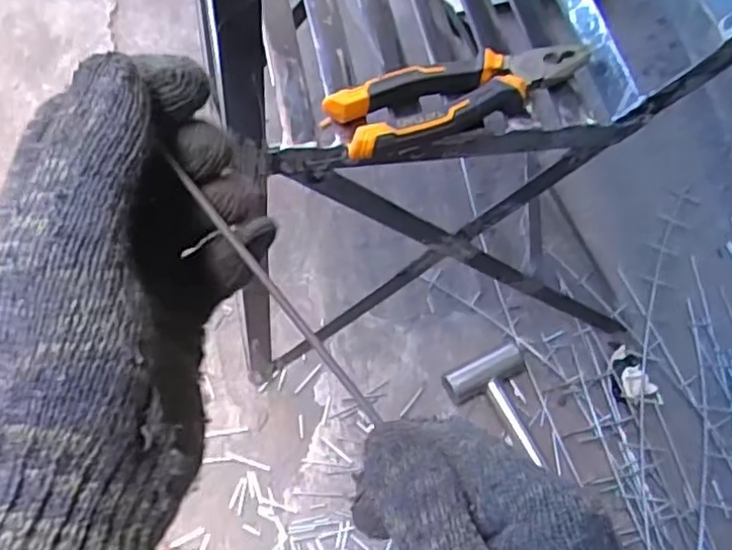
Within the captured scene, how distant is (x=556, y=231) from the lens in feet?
2.858

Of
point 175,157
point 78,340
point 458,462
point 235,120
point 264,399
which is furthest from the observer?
point 264,399

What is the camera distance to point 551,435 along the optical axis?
0.791m

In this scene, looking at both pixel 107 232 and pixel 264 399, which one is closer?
pixel 107 232

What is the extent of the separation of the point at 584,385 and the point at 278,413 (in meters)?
0.367

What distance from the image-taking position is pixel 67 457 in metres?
0.172

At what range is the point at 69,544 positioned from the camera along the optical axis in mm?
175

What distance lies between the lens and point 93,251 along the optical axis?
17.8cm

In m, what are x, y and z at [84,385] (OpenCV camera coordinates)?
(-0.072, 0.028, 0.172)

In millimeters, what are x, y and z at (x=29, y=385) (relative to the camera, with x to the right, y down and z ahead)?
(-84, 28, 169)

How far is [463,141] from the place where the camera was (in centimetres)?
46.0

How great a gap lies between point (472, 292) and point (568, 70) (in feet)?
1.388

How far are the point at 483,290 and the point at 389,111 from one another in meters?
0.447

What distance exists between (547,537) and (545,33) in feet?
1.323

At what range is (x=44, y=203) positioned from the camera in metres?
0.178

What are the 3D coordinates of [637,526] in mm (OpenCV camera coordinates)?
(300, 277, 746)

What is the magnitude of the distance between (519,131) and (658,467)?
0.498 meters

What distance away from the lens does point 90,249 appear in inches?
7.00

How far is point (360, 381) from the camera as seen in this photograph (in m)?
0.820

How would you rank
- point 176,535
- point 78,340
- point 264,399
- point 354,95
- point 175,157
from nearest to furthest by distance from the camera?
1. point 78,340
2. point 175,157
3. point 354,95
4. point 176,535
5. point 264,399

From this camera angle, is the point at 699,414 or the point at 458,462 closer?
the point at 458,462

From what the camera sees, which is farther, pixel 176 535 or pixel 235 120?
pixel 176 535

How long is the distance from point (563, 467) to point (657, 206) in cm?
39.7
